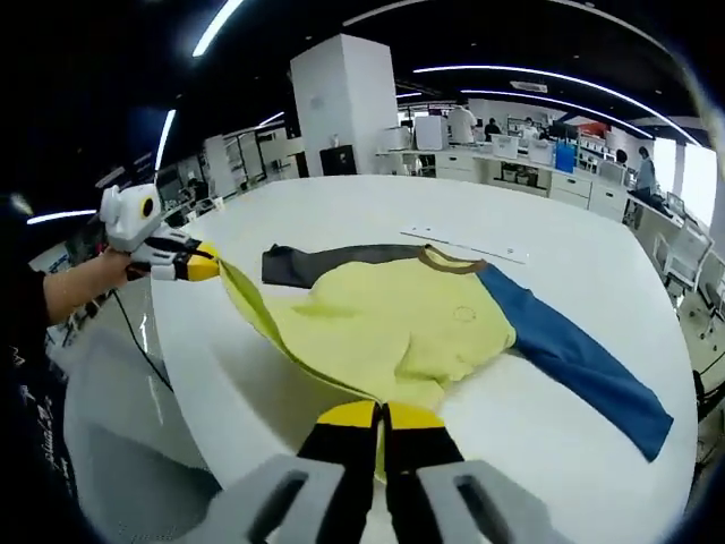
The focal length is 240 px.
the white square column at (x=340, y=108) distance from viewpoint ... 222 cm
d(the spot at (x=511, y=202), the white square column at (x=340, y=108)) ... 257 cm
depth to the spot at (x=331, y=180) ... 125 cm
the spot at (x=344, y=122) depth estimate ... 232 cm
distance camera to the spot at (x=320, y=227) ... 66 cm
distance between the spot at (x=331, y=180) and the spot at (x=344, y=122) ... 174 cm
camera proximity the spot at (x=441, y=158) vs the spot at (x=373, y=286) ... the spot at (x=373, y=286)
